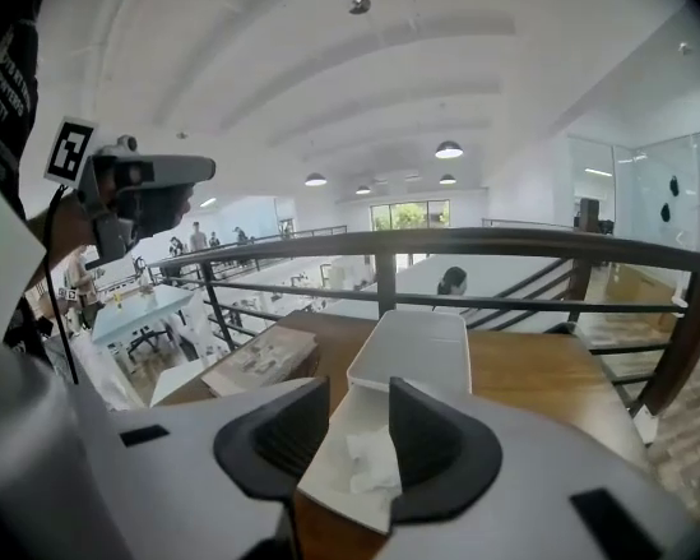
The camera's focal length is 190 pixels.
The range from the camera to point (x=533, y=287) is 153 centimeters.
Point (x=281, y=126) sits 387 centimeters from the camera.
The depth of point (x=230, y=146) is 414 centimeters.
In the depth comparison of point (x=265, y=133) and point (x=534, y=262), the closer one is point (x=534, y=262).
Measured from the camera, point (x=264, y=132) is 395 centimeters away.
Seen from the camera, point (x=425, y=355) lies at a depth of 33 centimeters.
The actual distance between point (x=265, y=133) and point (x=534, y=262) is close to 593 centimeters.
